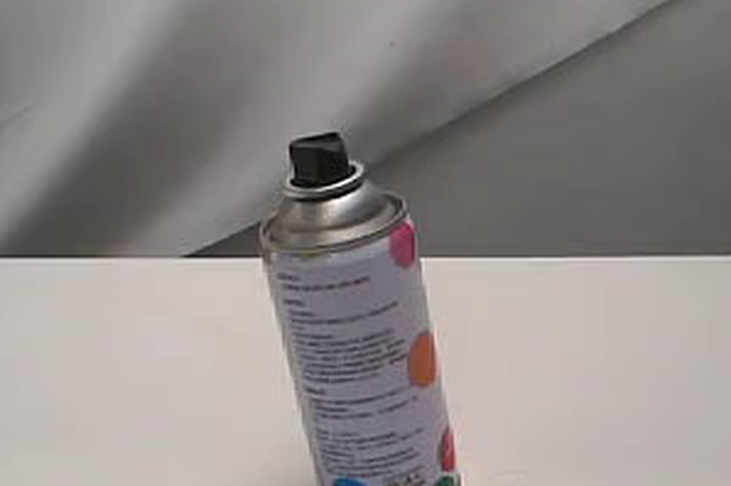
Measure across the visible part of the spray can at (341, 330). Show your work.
Physical size: about 5.8 cm
Edge pixels: (282, 341), (427, 315)
Size in the image = sqrt((427 - 282)^2 + (341 - 315)^2) = 147 px
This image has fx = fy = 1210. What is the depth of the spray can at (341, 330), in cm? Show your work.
Depth = focal length * physical size / size in the image = 1210 * 5.8 / 147 = 47.7 cm
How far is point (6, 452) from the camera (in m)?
0.615
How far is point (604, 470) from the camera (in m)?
0.521
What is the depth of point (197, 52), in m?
1.024
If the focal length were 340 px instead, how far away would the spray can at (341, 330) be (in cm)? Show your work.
Depth = focal length * physical size / size in the image = 340 * 5.8 / 147 = 13.4 cm
